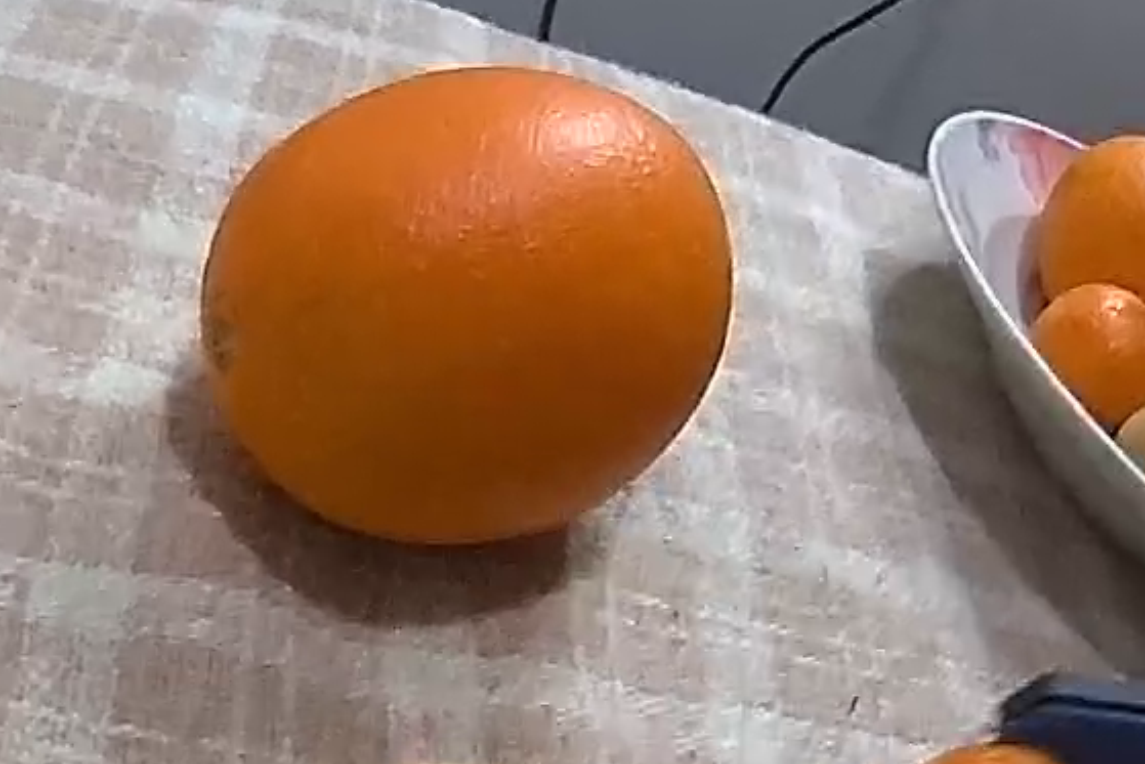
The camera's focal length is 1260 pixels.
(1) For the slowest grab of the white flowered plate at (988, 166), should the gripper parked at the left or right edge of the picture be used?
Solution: left
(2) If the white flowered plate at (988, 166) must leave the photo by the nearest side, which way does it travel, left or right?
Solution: right
